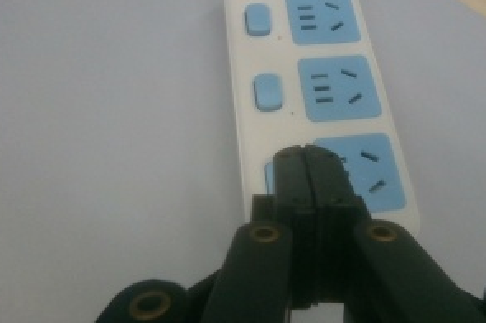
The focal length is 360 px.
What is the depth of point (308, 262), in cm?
8.1
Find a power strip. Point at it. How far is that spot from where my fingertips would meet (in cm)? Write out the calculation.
Where the fingertips would meet: pixel (299, 179), depth ≈ 11.2 cm
Power strip: pixel (308, 91), depth ≈ 16.6 cm
Ahead = object depth - fingertip depth = 16.6 - 11.2 = 5.4 cm
Right of the fingertips ≈ 0.9 cm
Down from the fingertips ≈ -3.7 cm
Straight-line distance = sqrt(ahead^2 + right^2 + down^2) = sqrt(5.4^2 + 0.9^2 + (-3.7)^2) = 6.6 cm
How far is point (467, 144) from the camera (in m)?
0.195
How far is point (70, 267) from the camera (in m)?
0.157
